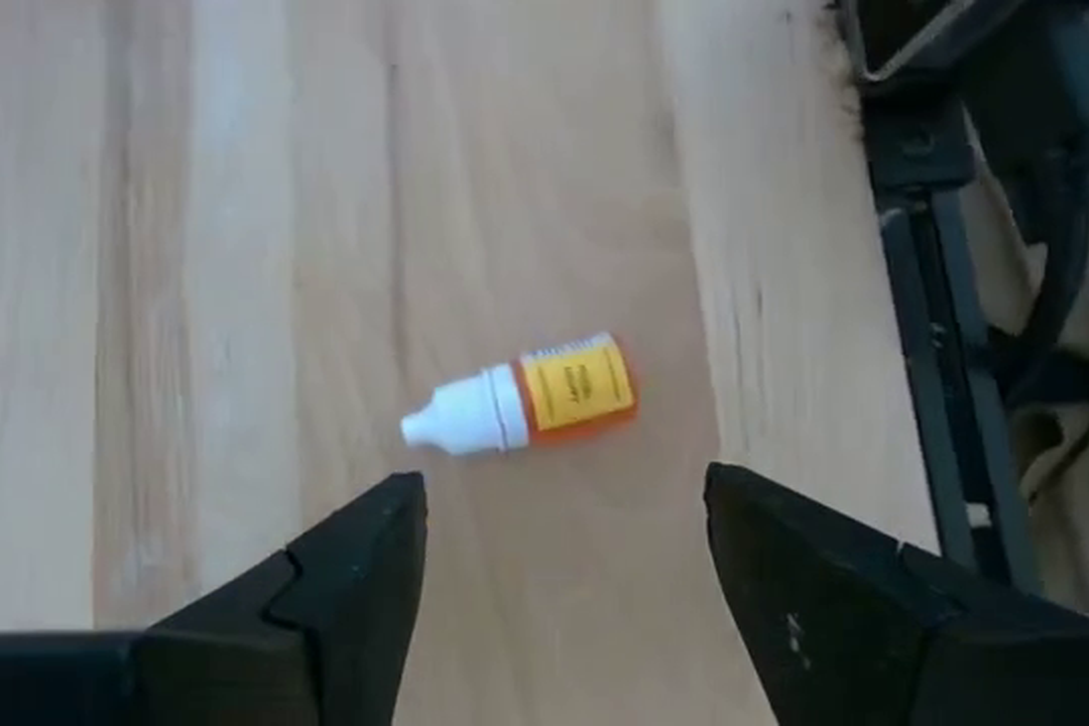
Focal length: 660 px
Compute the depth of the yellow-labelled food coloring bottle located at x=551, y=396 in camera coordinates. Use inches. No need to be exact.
5 inches.
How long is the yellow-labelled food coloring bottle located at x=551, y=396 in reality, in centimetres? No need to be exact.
5 centimetres.
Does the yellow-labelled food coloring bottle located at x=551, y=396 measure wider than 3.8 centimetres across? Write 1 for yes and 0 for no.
0
